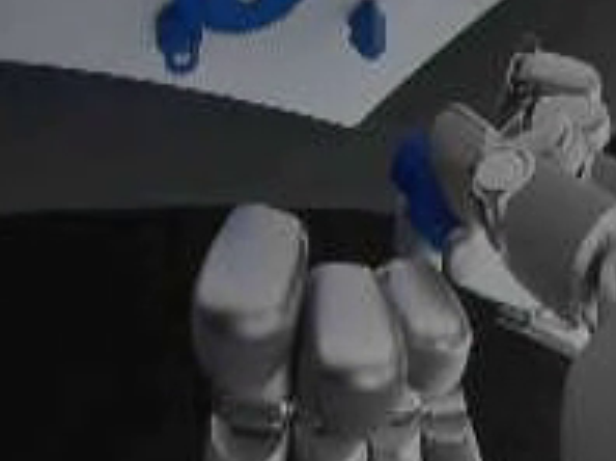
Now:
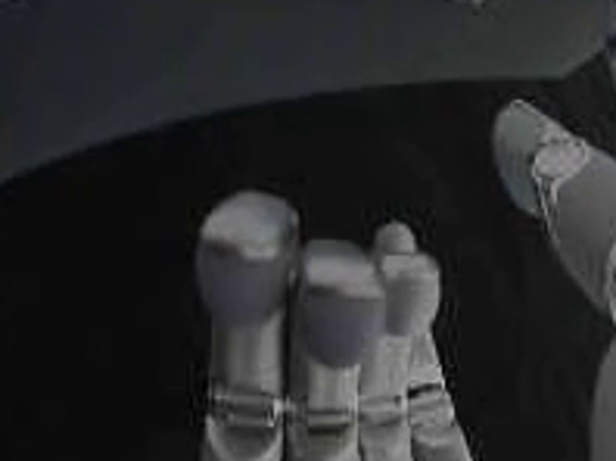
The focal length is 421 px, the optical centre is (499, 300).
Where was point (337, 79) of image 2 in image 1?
[193, 195]
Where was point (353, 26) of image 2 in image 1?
[198, 140]
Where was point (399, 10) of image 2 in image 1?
[253, 129]
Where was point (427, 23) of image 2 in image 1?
[293, 147]
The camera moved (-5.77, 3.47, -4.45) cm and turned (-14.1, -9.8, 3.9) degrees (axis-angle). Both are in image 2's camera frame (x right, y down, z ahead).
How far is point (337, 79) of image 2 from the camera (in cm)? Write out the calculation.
Same point in image 1: (193, 195)
Lens distortion: too large to triangulate
Depth by eye ≈ 34.0 cm
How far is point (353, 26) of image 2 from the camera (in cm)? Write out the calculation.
Same point in image 1: (198, 140)
Lens distortion: too large to triangulate
Depth by eye ≈ 28.0 cm
